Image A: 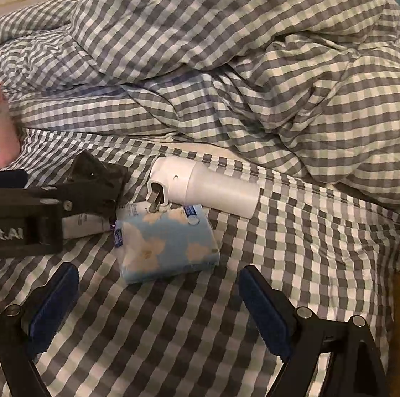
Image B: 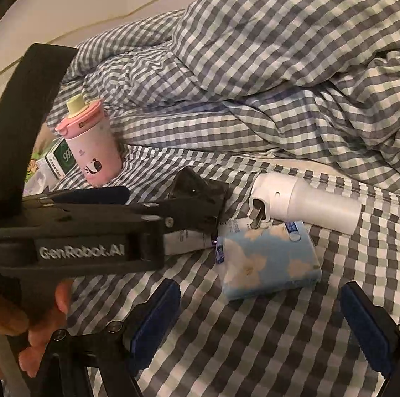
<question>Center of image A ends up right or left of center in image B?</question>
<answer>Right</answer>
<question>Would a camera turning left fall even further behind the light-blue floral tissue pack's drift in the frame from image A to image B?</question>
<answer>Yes</answer>
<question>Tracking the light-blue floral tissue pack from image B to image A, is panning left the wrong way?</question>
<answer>No</answer>
